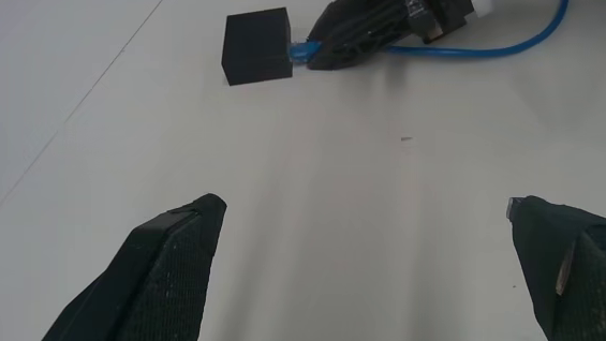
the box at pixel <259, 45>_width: 4.6 cm
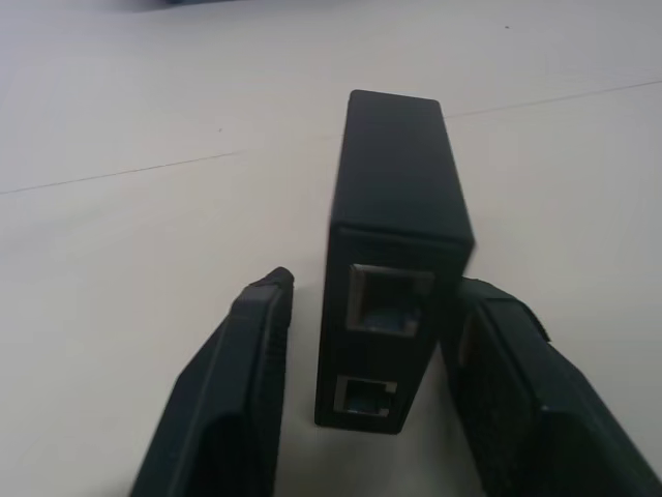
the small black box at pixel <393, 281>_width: 2.2 cm
